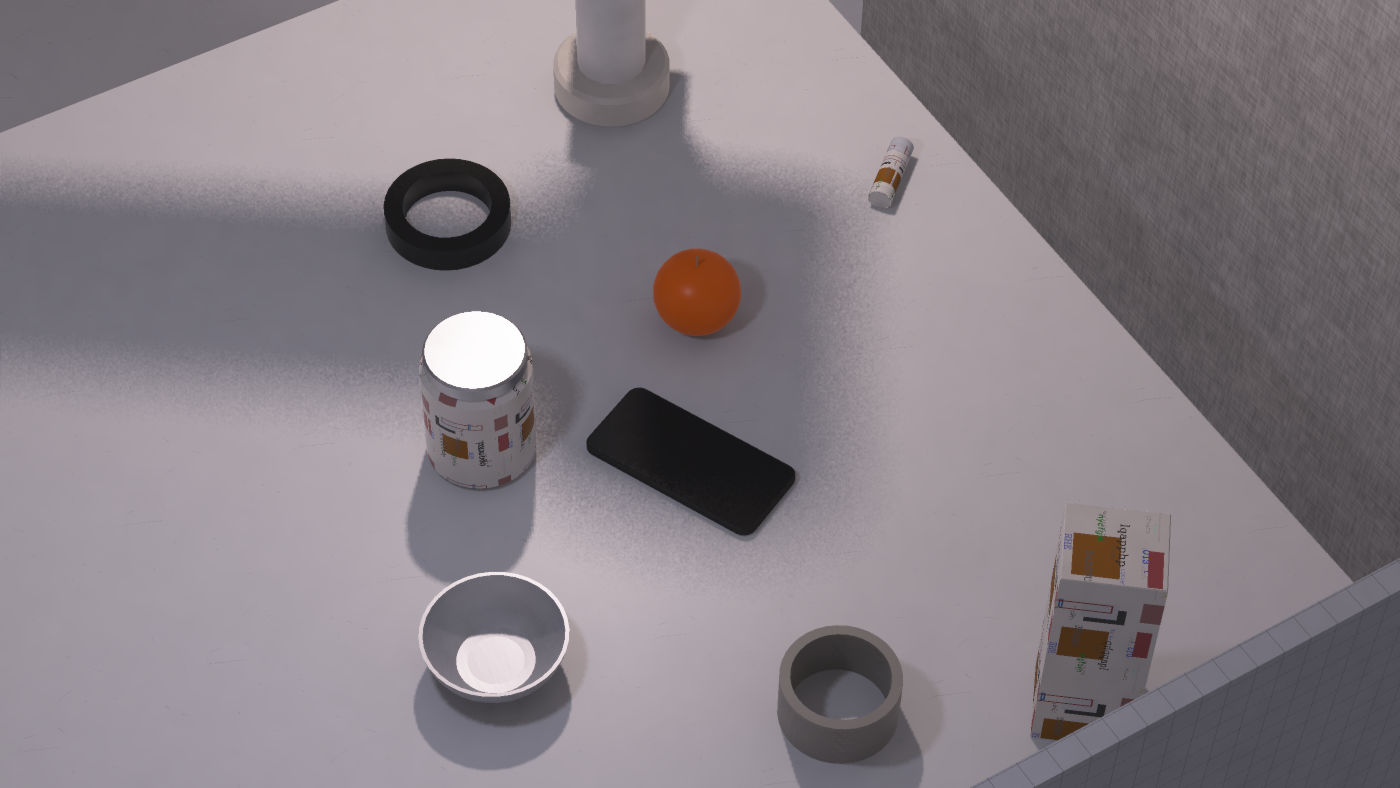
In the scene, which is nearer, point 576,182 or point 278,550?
point 278,550

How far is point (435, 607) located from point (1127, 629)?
20.70 inches

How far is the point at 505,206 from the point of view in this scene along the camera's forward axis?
2502mm

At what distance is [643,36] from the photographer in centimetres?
256.6

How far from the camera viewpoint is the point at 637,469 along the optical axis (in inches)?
92.39

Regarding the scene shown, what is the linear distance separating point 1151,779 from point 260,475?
810 millimetres

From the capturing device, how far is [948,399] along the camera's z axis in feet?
7.895

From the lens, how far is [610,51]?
2.549 meters

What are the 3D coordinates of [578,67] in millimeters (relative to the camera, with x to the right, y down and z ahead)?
(-108, -289, 2593)

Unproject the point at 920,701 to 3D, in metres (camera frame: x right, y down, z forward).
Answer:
(0.167, 0.233, 2.222)

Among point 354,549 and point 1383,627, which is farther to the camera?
point 354,549

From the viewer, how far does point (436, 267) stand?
8.153 feet

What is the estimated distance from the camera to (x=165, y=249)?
2.498m

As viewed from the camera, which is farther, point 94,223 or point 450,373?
point 94,223

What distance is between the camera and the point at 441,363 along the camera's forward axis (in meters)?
2.261

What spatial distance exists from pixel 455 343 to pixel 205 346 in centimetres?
27.2

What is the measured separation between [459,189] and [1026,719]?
704 mm
